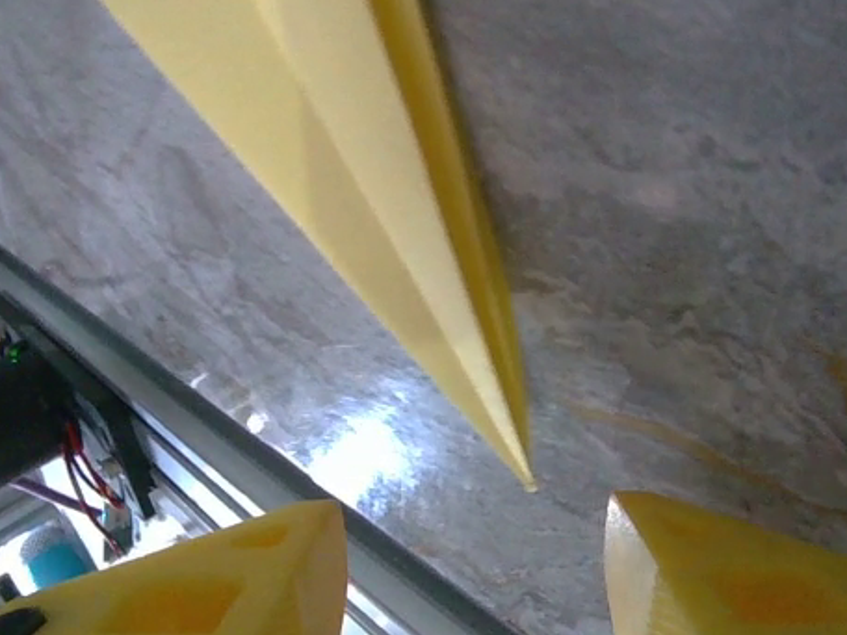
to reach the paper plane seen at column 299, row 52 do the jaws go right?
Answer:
No
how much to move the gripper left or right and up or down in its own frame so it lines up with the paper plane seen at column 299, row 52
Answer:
Move the gripper 2.7 cm left and 5.3 cm up.
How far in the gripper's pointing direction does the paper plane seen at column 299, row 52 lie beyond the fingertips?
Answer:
I'd say 4.6 cm.
